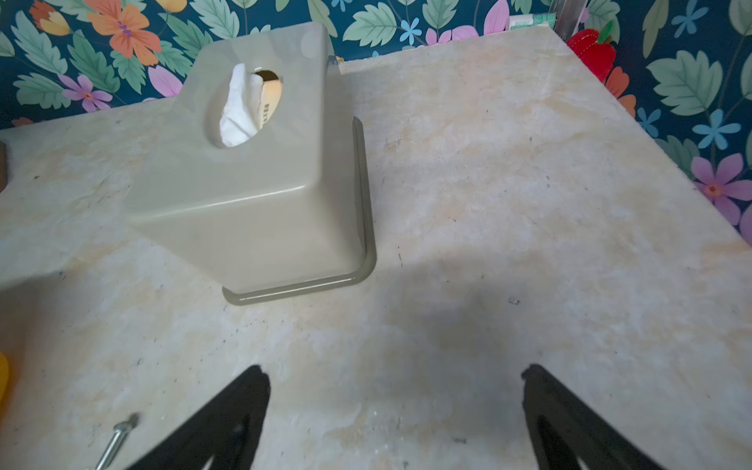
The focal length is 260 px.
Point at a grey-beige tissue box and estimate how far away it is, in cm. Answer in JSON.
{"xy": [252, 175], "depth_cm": 14.2}
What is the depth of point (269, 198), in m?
0.134
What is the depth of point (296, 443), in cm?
16.1
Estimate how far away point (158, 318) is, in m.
0.215
